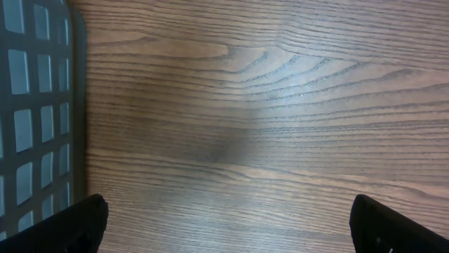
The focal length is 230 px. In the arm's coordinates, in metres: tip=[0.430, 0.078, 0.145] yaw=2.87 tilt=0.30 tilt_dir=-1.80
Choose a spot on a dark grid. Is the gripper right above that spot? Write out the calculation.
Dark grid: pixel (24, 42)
Where the gripper would land: (226, 136)
Offset right in the picture ≈ -0.125 m
Offset up in the picture ≈ 0.076 m
Picture right, in the arm's axes = (cos(yaw), sin(yaw)) = (cos(2.87), sin(2.87)) = (-0.963, 0.268)
Picture up, in the arm's axes = (-sin(yaw), cos(yaw)) = (-0.268, -0.963)
Move = offset right × picture right + offset up × picture up = -0.125 × (-0.963, 0.268) + 0.076 × (-0.268, -0.963) = (0.100, -0.107) m
New position = tip + move = (0.430, 0.078) + (0.100, -0.107) = (0.530, -0.029) m
Distance to move = √(0.100² + (-0.107)²) = 0.146 m
Lined up (within 0.02 m)? 0.146 ≥ 0.02, so no
